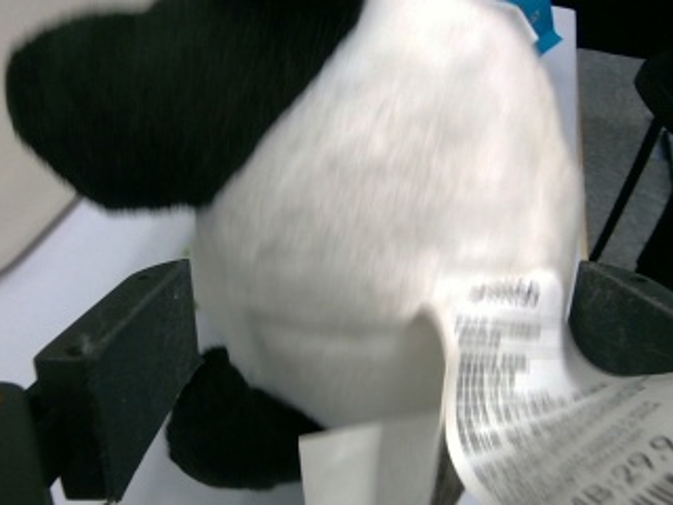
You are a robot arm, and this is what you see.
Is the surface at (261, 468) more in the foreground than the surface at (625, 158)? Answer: Yep.
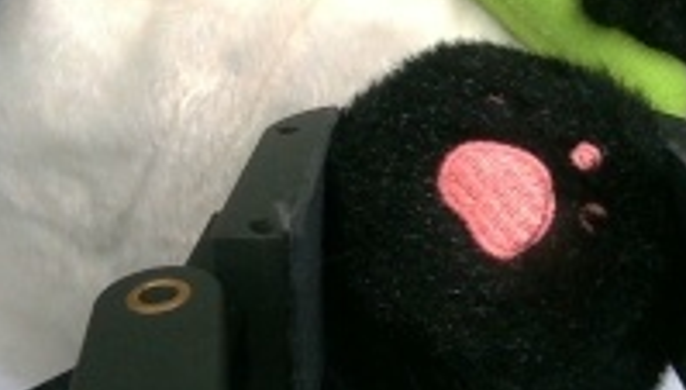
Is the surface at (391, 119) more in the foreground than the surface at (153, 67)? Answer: Yep.
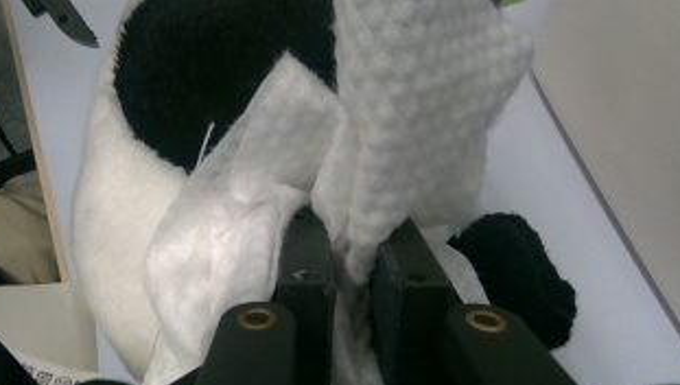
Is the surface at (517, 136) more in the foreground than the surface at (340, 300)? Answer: Nope.
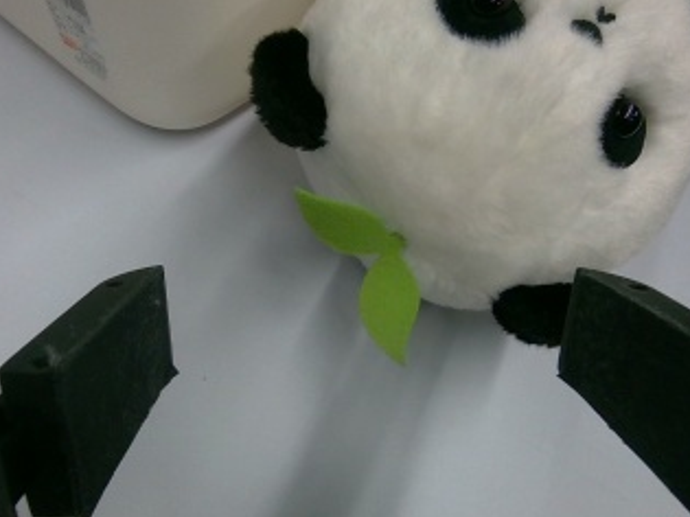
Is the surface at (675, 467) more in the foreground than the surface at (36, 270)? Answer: Yep.
